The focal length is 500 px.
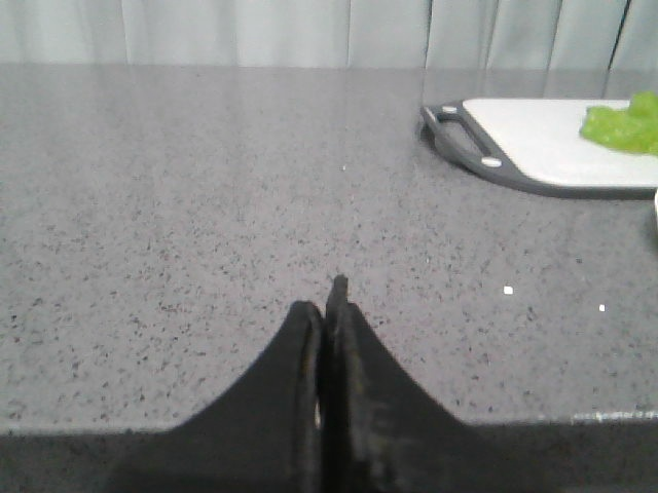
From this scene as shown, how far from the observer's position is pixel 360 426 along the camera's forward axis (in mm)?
70

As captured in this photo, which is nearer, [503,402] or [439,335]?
[503,402]

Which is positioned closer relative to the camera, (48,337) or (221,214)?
(48,337)

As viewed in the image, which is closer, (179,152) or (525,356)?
(525,356)

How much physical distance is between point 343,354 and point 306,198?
0.845 ft

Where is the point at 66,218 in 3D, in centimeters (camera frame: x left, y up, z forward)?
(16.5, 0.3, 31.8)

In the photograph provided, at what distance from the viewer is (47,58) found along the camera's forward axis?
0.723m

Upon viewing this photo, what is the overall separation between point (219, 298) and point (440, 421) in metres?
0.191

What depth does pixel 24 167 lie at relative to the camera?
38.9 centimetres

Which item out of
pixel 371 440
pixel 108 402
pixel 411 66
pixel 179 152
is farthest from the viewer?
pixel 411 66

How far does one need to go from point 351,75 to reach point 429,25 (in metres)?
0.140

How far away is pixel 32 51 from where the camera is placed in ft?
2.337

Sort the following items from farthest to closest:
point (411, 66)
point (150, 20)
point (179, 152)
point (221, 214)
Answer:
point (411, 66)
point (150, 20)
point (179, 152)
point (221, 214)

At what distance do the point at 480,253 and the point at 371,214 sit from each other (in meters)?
0.076

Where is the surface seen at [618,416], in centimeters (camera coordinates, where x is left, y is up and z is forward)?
(-10.8, -7.2, 18.9)

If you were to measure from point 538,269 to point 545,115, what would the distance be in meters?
0.305

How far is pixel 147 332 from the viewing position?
0.737 feet

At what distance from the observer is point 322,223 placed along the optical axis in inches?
12.57

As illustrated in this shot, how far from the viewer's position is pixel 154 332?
225mm

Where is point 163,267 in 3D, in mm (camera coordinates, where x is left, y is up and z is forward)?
(89, -23, 271)

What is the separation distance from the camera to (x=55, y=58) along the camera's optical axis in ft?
2.371

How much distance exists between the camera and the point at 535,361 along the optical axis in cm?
21.4

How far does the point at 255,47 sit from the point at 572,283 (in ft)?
1.945
